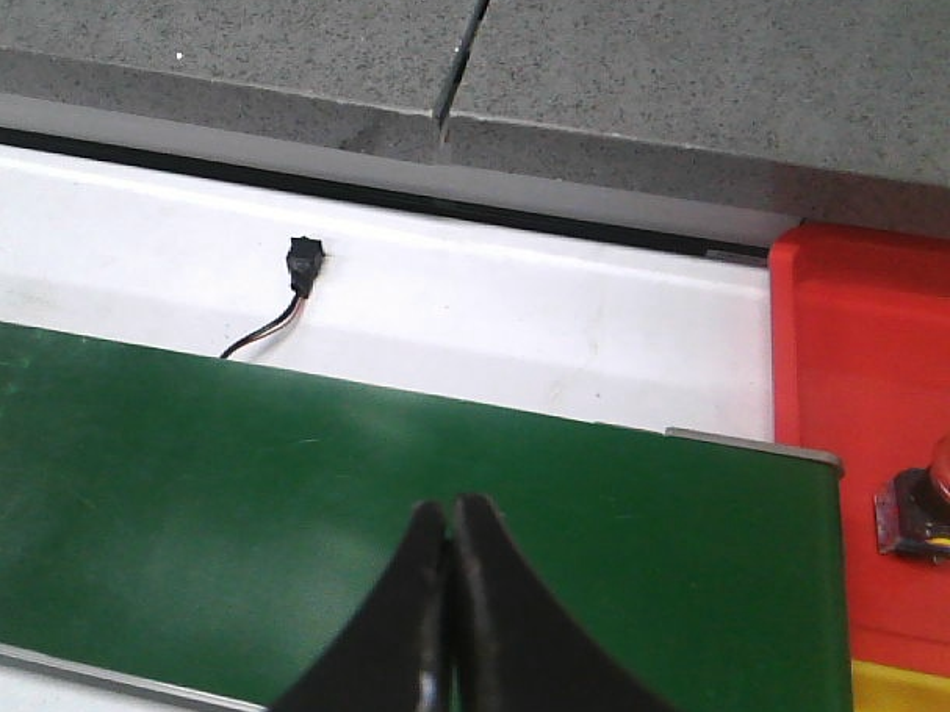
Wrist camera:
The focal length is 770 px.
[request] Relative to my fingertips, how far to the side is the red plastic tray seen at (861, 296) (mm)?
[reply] 252mm right.
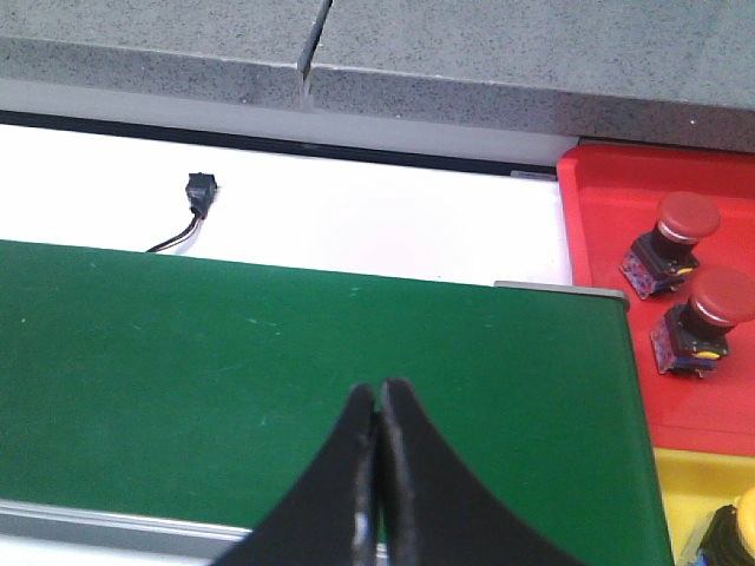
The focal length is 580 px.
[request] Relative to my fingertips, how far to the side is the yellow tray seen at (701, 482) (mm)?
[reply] 184mm right.
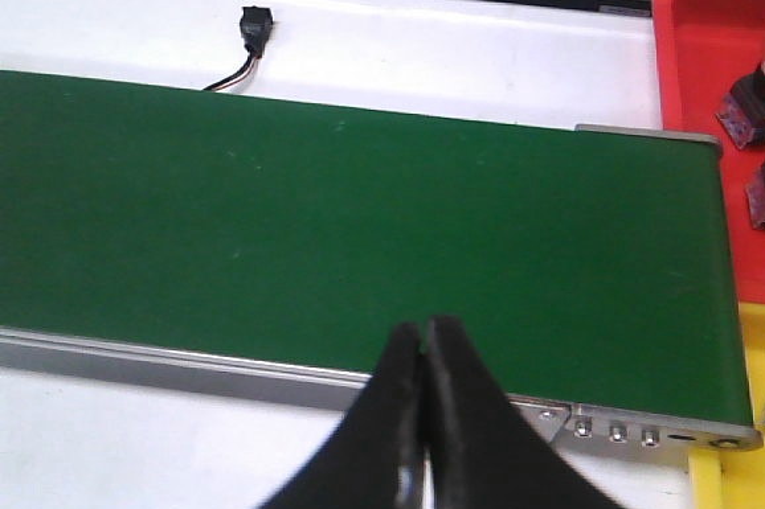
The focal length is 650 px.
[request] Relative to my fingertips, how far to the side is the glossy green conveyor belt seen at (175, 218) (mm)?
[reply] 126mm left.
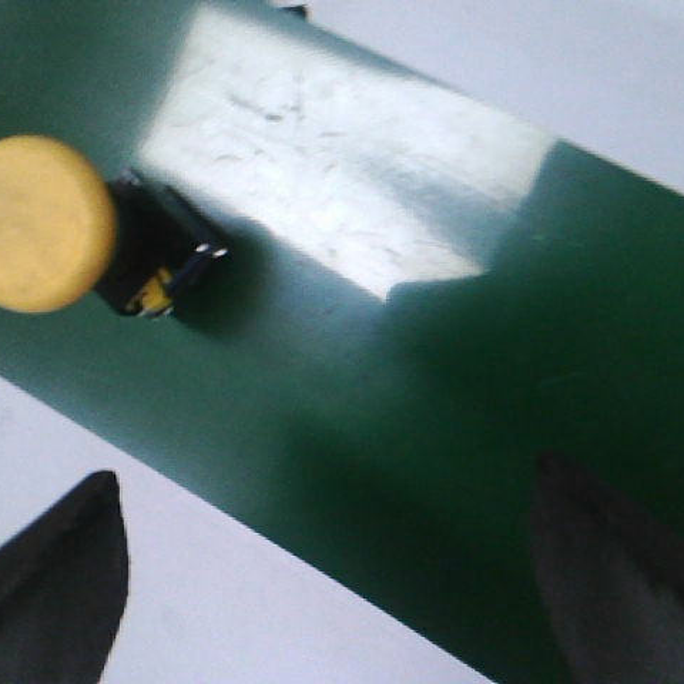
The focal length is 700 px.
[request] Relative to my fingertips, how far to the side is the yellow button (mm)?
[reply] 63mm left.
